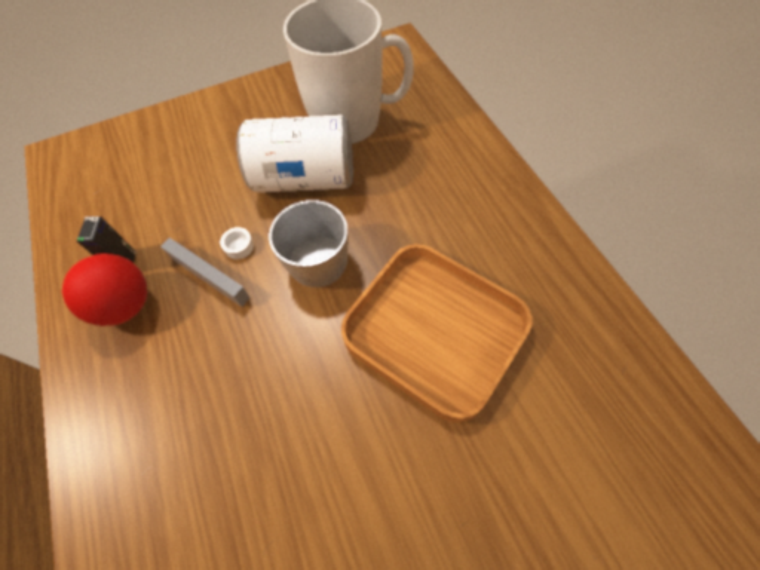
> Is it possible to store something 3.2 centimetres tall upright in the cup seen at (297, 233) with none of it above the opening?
yes
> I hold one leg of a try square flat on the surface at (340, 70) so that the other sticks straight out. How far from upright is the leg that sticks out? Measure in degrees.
89
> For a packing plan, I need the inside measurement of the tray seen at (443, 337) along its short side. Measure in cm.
12.0
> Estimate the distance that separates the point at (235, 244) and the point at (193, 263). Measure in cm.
4.9
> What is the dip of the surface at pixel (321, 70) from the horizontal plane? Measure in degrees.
89
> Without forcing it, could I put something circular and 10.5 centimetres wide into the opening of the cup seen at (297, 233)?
no
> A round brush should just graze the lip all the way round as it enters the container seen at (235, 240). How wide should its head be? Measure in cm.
2.4
